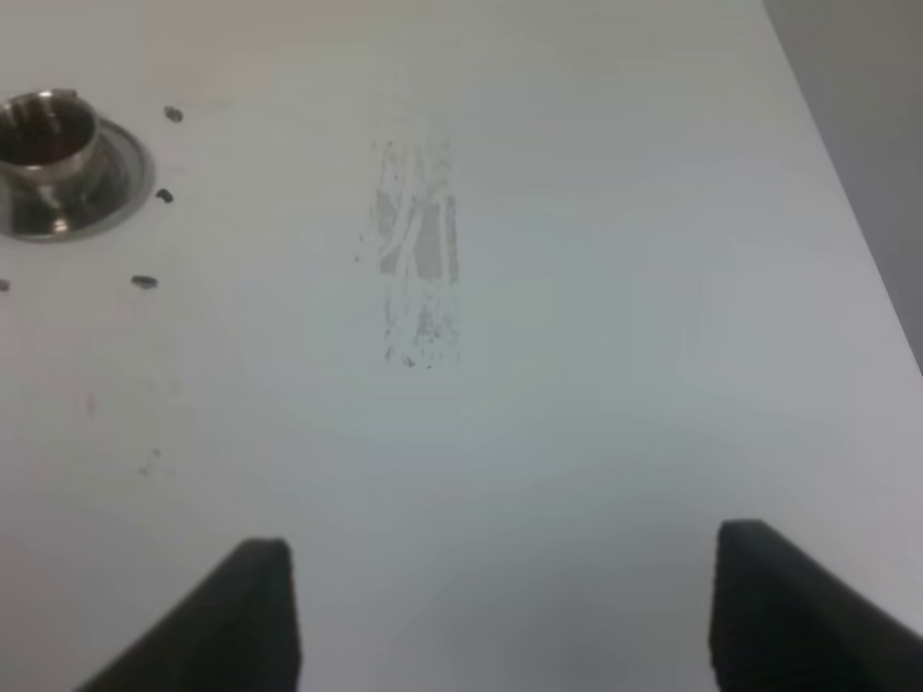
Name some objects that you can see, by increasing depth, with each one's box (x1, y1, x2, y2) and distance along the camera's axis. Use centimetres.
- metal cup: [0, 89, 105, 232]; 46.8 cm
- metal saucer: [0, 120, 154, 242]; 47.8 cm

